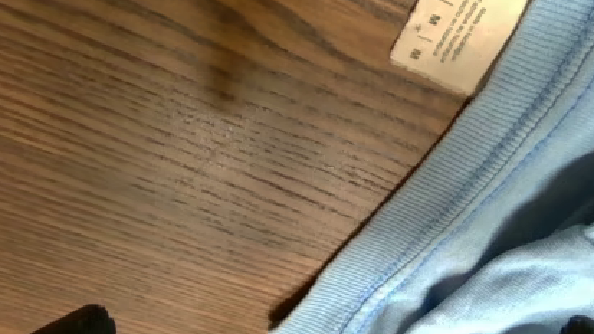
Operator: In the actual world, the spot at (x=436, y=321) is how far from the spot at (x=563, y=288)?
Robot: Close to 4.0 centimetres.
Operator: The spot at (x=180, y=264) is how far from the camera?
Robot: The depth is 15.7 centimetres.
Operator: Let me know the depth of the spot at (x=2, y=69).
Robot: 12.3 centimetres or so.
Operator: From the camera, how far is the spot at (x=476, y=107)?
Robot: The depth is 11.5 centimetres.
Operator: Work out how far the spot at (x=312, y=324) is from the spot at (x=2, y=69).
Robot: Somewhere around 12.0 centimetres.
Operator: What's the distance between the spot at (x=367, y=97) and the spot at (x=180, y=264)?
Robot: I get 8.5 centimetres.
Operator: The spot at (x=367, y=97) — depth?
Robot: Around 11.7 centimetres.
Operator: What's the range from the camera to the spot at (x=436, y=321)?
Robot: That's 15.0 centimetres.
